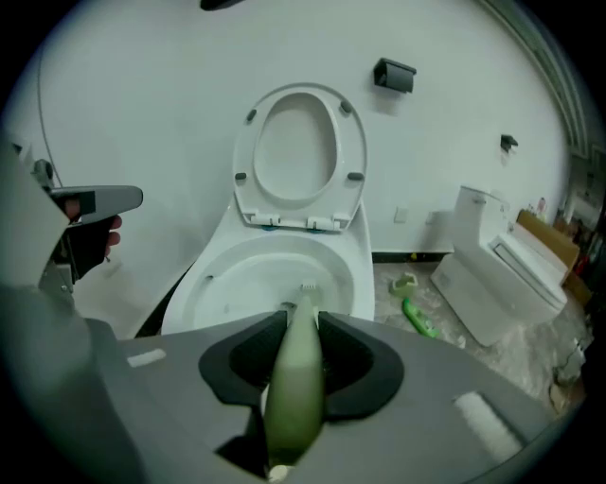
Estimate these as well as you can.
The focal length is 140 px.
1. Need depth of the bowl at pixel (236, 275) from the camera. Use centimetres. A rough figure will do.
Approx. 36 centimeters.
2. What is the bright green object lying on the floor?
It looks like a green plastic bottle lying on its side.
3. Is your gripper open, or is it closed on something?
Closed on something.
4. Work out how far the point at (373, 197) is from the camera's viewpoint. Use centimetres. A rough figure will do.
Approx. 68 centimeters.
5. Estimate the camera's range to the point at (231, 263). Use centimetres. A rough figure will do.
Approx. 36 centimeters.
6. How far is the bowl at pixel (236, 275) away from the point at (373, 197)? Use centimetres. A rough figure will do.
Approx. 72 centimeters.
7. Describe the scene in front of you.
You are facing a white toilet with its lid and seat raised, set against a plain white wall, and your gripper is holding a long pale-green object over the bowl. To the right, a second white toilet stands on a grey floor, with a bright green item lying between the two. Dark holders are mounted on the wall, and part of another gripper-like device with a hand on it shows at the left.
